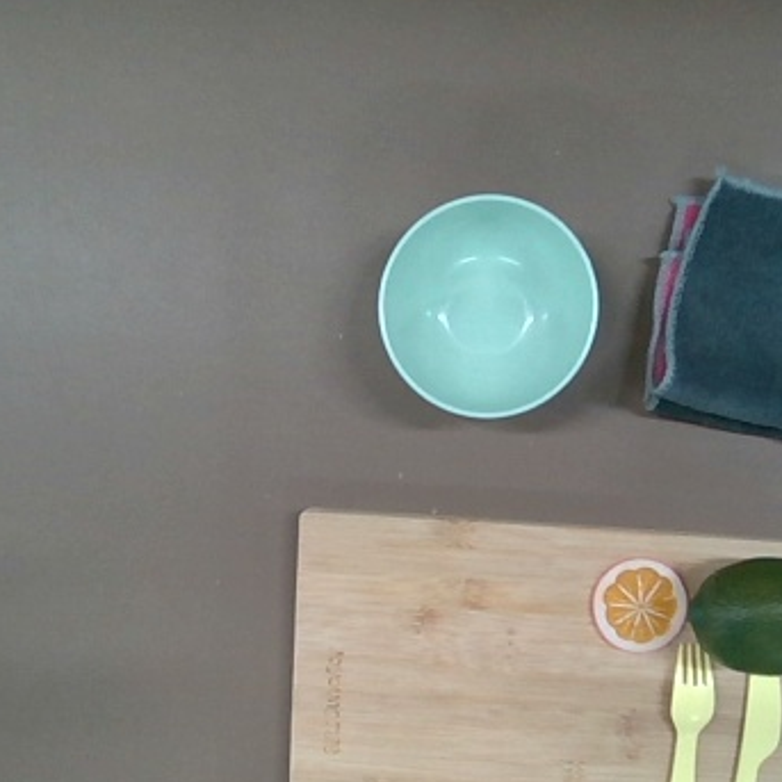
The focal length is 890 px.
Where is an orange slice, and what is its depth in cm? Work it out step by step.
Pixel: (637, 605)
Opposite edges: (639, 559), (639, 650)
Apparent size = 650 − 559 = 91 px
Physical size ≈ 5.6 cm
Distance from the camera = focal length × physical size ÷ apparent size = 890 × 5.6 ÷ 91 = 54.8 cm
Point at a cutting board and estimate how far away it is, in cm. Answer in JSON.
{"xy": [475, 737], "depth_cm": 55.3}
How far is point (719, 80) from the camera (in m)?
0.508
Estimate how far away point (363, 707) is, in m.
0.555
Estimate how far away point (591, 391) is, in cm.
53.5
